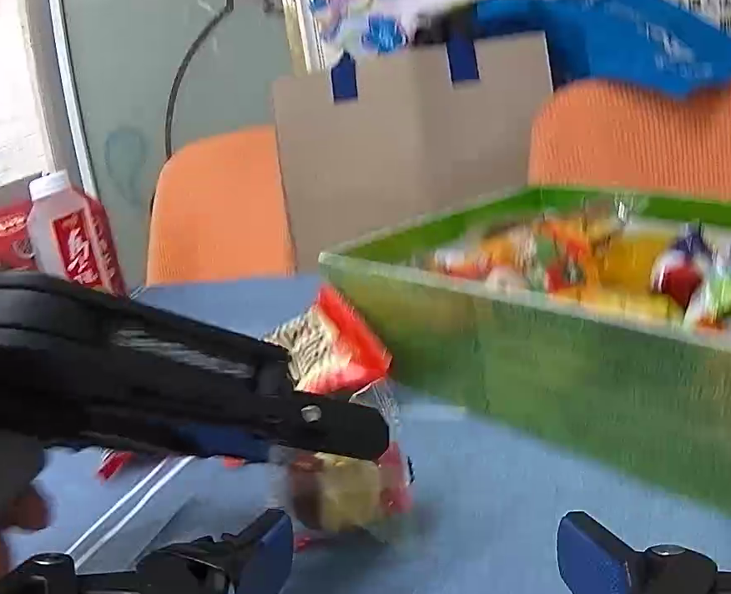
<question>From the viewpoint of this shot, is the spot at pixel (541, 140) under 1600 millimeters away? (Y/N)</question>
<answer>Y.</answer>
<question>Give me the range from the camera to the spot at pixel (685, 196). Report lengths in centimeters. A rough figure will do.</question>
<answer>37 centimeters.</answer>
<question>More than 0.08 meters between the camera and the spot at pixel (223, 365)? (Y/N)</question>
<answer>Y.</answer>
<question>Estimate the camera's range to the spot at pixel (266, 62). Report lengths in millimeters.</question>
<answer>1210 millimeters.</answer>
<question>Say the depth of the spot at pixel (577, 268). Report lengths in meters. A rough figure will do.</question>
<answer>0.30 meters.</answer>
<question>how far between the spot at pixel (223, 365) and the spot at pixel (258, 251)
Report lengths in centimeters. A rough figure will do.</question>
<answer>90 centimeters.</answer>
